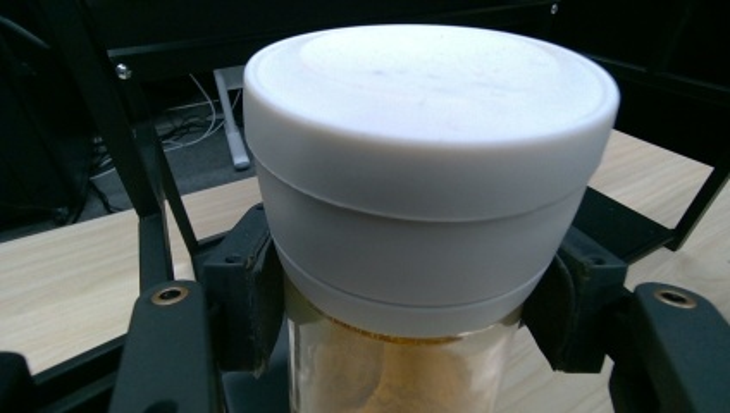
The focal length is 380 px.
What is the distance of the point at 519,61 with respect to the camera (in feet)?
0.224

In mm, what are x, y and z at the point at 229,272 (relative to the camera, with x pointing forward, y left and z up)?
(73, 26, -13)

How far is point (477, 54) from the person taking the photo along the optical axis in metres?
0.071

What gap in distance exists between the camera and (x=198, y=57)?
0.244 metres

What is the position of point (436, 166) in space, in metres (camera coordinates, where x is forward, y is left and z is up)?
(0.047, -0.009, 0.005)

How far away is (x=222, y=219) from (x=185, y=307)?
1.121ft

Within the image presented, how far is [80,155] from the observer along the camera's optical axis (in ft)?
5.100

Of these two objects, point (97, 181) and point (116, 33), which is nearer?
point (116, 33)

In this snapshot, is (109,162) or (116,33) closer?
(116,33)

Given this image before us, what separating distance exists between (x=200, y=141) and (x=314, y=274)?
2.066 metres

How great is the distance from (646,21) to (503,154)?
36.4 cm

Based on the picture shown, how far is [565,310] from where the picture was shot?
76 millimetres

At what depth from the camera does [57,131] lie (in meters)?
1.363

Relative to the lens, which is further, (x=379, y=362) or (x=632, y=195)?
(x=632, y=195)

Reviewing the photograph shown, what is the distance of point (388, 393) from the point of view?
0.249 feet

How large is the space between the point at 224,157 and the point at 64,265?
1.540m

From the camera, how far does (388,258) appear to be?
0.057 m
